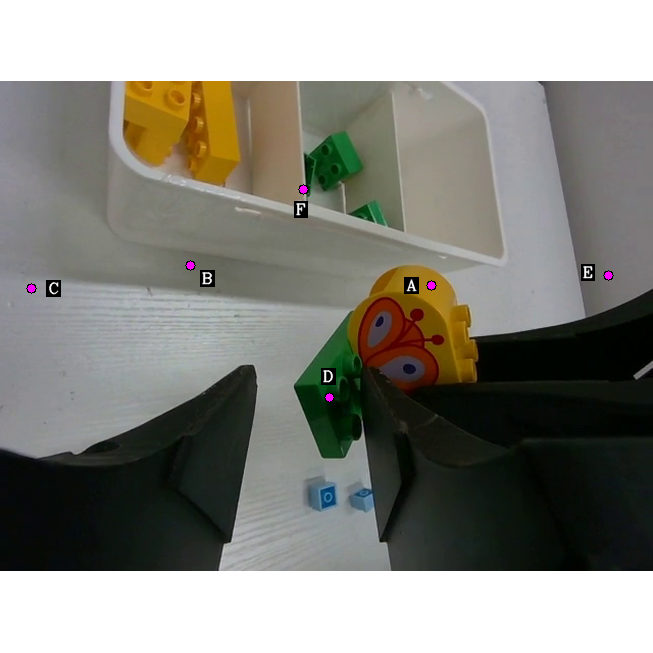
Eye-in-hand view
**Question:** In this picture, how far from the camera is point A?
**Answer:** Measured from the camera, point A is 148 mm away.

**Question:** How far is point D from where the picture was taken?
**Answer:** The camera is separated from point D by 133 mm.

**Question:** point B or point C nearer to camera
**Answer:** Between point B and point C, the one more in the foreground is point C.

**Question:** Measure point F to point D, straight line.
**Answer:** Measured in 3D, the distance from point F to point D is 141 mm.

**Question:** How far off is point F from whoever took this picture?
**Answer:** From the viewpoint of this photo, point F is 228 mm away.

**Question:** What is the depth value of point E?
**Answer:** The depth at point E is 659 mm.

